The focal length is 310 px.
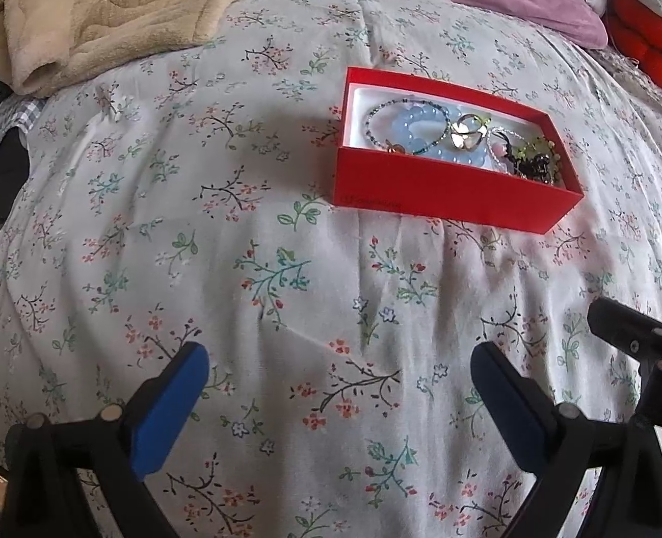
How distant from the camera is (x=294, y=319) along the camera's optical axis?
0.590 feet

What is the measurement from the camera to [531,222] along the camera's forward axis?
197mm

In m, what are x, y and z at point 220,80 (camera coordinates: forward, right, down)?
(0.294, -0.126, -0.211)

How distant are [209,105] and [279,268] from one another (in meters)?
0.196

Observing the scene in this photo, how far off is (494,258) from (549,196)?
0.060 meters

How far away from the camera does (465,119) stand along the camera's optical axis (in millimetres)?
208

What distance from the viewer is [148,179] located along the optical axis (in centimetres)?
23.5

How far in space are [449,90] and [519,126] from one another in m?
0.068

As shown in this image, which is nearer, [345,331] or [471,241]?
[345,331]

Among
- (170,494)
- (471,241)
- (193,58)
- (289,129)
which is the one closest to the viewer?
(170,494)

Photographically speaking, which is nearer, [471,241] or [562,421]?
[562,421]

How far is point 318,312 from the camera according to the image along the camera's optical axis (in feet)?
0.598

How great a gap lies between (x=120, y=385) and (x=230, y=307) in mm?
94

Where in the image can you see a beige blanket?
[110, 2]

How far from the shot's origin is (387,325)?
0.181m

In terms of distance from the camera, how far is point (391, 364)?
17.1 cm

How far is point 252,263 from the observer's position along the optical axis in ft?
0.628

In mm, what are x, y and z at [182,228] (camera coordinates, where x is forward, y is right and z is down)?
(207, -107, -28)
